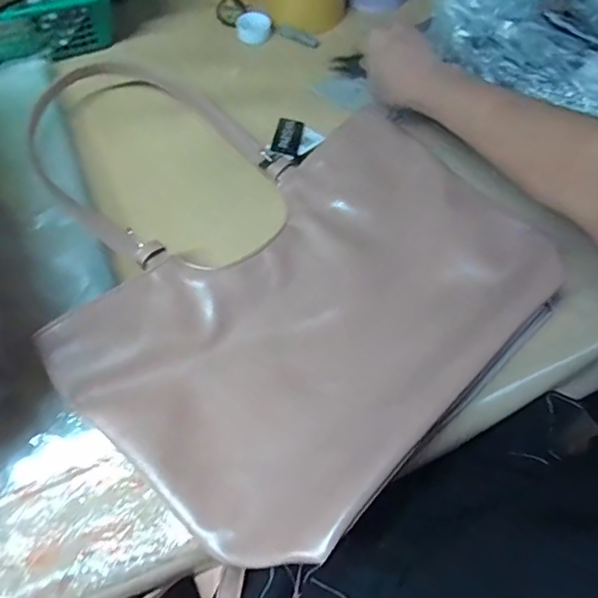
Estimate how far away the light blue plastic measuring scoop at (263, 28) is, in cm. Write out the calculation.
Edge pixels: (237, 34), (316, 38)
Physical size ≈ 9.9 cm
Size in pixels = √((316 − 237)² + (38 − 34)²) = 79 px
Focal length ≈ 530 px
Depth = focal length × physical size / size in pixels = 530 × 9.9 / 79 = 66.4 cm
